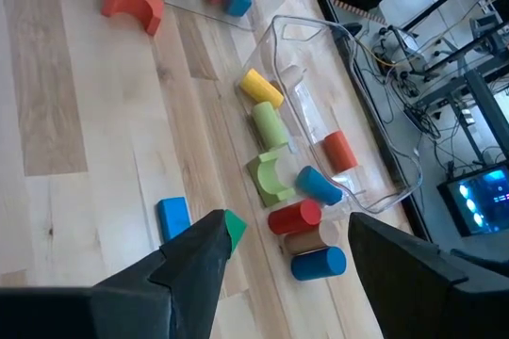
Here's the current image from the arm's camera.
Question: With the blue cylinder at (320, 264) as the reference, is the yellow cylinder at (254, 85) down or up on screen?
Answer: up

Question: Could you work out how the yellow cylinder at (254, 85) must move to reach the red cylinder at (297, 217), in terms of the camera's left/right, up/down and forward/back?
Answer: 4.8 centimeters right / 16.6 centimeters down / 7.1 centimeters back

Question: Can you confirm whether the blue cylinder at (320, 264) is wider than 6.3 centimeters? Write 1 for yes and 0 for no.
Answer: 0

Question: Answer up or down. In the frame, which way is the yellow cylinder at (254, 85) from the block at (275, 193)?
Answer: up

